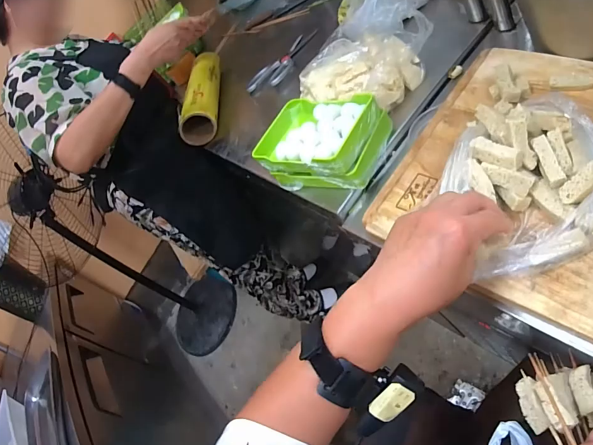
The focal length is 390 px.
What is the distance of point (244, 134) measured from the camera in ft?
2.684

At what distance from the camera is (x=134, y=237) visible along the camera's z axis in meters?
1.623

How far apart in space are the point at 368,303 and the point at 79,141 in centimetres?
59.4

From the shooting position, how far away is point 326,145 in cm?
50.1

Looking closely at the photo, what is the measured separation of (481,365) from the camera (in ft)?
3.282

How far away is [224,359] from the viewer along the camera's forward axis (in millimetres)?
1697

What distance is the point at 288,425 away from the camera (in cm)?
29.4

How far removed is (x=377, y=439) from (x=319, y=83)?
1.935 feet

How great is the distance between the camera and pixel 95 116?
606 mm

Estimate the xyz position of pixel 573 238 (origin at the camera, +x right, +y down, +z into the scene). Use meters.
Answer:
(0.233, 0.012, 0.270)

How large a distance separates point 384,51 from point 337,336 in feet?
1.442

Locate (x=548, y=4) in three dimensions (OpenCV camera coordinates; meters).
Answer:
(0.302, -0.298, 0.370)

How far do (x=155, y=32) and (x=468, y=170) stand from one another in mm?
626

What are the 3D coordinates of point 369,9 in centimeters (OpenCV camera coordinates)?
(11.1, -39.8, 64.0)

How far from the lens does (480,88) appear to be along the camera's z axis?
454mm

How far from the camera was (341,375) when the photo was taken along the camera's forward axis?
0.278 meters
